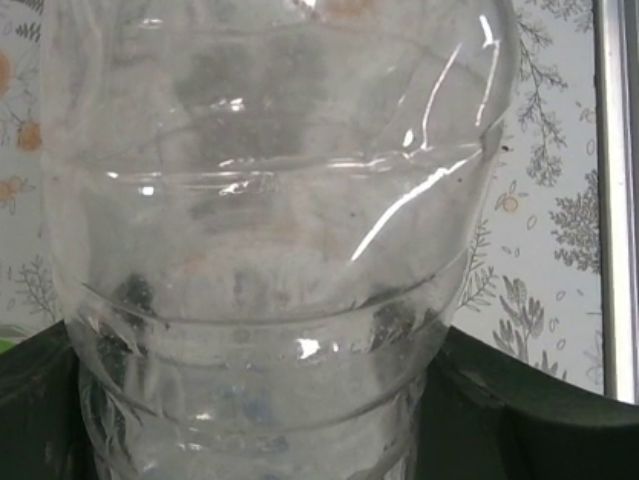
So how far away from us is the spot at (570, 8) in this picture?
Options: 34.2cm | 108.8cm | 61.0cm
-> 34.2cm
Distance of the spot at (532, 440) from the lens?
Options: 12.6cm | 6.6cm
-> 6.6cm
Find the depth of the spot at (462, 80).
Options: 312.6cm | 151.8cm | 35.8cm | 73.7cm
-> 35.8cm
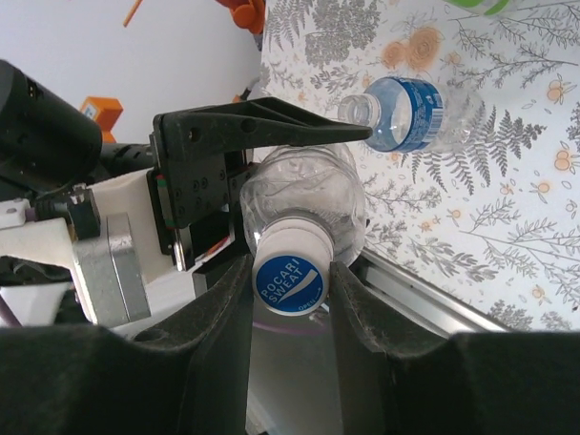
So how far away from us is the spot at (537, 228) in this picture?
Options: 9.1cm | 33.2cm | 4.7cm | 17.3cm
-> 33.2cm
Distance of the spot at (450, 16) from the lens?
Options: 38.3cm | 26.6cm
-> 38.3cm
Find the depth of the spot at (374, 344).
Options: 14.3cm | 29.7cm | 61.6cm | 6.9cm
-> 6.9cm
